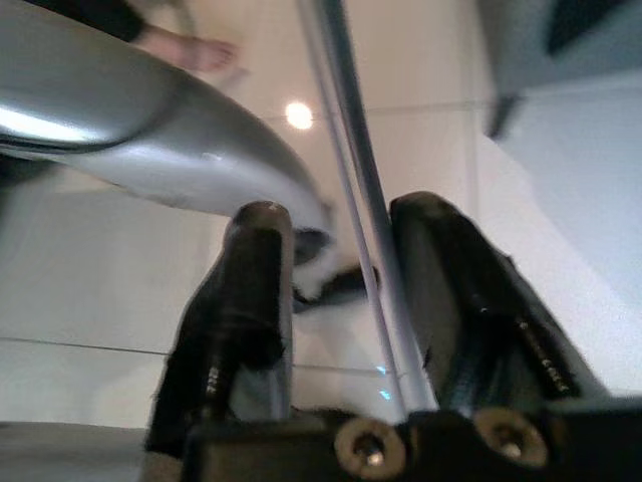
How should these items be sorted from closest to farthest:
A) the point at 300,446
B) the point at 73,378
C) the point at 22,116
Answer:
the point at 300,446 < the point at 22,116 < the point at 73,378

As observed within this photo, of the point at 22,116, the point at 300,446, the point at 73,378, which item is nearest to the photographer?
the point at 300,446

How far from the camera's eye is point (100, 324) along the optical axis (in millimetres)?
843

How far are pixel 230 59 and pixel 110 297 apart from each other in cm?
59.9

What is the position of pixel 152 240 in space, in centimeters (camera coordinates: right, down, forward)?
(-36.2, 0.8, 86.9)

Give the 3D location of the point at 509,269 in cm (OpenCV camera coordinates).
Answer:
(3.5, 0.6, 7.5)

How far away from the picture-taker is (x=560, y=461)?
2.31 inches

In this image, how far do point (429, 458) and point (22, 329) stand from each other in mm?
1079

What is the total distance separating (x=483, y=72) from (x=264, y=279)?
911 mm

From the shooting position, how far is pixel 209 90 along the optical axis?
0.27 m

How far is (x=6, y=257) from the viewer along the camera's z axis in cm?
97.1

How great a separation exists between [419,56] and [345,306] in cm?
56.5

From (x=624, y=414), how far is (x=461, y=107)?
888 millimetres

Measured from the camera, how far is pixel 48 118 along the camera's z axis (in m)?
0.22

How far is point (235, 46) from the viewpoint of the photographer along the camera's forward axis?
3.155ft

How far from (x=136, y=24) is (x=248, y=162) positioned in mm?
729

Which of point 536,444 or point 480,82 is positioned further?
point 480,82

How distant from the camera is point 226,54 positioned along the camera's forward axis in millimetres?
907

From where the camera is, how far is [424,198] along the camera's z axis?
0.299ft

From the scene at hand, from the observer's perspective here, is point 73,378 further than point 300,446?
Yes

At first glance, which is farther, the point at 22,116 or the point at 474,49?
the point at 474,49

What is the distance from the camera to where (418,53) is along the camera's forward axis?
34.97 inches

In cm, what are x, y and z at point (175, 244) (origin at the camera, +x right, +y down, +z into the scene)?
(-30.8, 1.7, 85.2)
